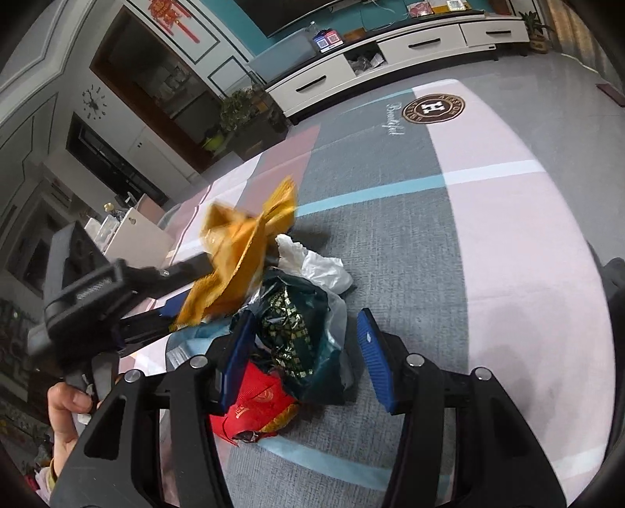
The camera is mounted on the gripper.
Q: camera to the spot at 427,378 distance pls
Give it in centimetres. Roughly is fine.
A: About 6 cm.
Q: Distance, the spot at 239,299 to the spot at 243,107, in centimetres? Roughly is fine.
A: About 195 cm.
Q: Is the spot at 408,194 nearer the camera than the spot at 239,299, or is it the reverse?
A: The spot at 239,299.
